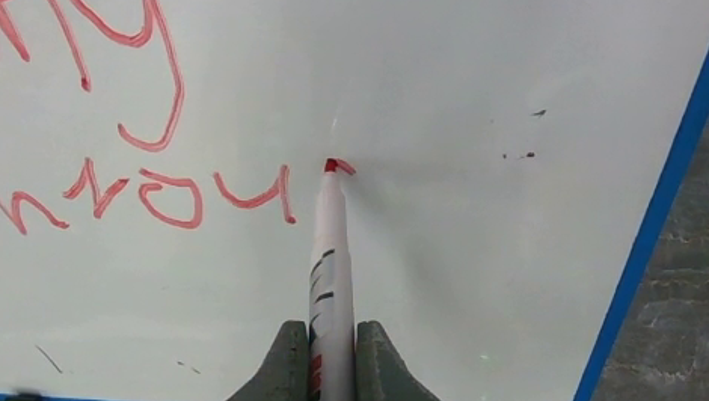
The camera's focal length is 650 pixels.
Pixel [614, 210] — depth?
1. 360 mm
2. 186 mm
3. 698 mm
2.

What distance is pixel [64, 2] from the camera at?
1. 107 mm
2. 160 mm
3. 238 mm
2.

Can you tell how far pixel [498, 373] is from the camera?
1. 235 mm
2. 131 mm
1.

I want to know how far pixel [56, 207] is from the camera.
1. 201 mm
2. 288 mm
1.

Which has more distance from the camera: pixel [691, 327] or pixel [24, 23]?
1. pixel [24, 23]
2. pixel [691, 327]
2.

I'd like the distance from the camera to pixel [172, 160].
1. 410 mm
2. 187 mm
2.

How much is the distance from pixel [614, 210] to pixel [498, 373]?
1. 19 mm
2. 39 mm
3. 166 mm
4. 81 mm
4.

